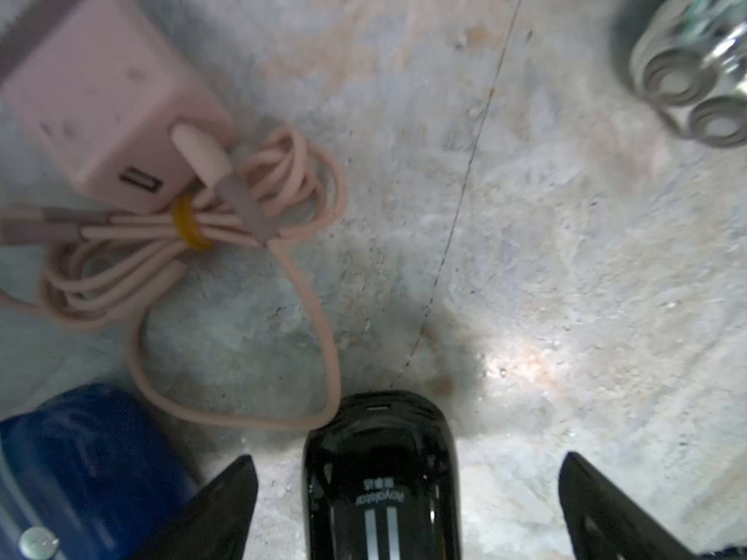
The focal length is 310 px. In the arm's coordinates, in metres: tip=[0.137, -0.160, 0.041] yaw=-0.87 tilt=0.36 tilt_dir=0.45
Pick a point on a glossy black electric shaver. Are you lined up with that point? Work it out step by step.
Glossy black electric shaver: at (382, 484)
Going straight down, the gripper lands at: (404, 437)
Error right in the picture ≈ -0.007 m
Error up in the picture ≈ -0.012 m
Picture right, in the arm's axes = (cos(yaw), sin(yaw)) = (cos(-0.87), sin(-0.87)) = (0.645, -0.764)
Picture up, in the arm's axes = (-sin(yaw), cos(yaw)) = (0.764, 0.645)
Move = error right × picture right + error up × picture up = -0.007 × (0.645, -0.764) + (-0.012) × (0.764, 0.645) = (-0.014, -0.002) m
New position = tip + move = (0.137, -0.160) + (-0.014, -0.002) = (0.123, -0.162) m
Length of the move = √((-0.014)² + (-0.002)²) = 0.014 m
Lined up (within 0.02 m)? 0.014 < 0.02, so yes
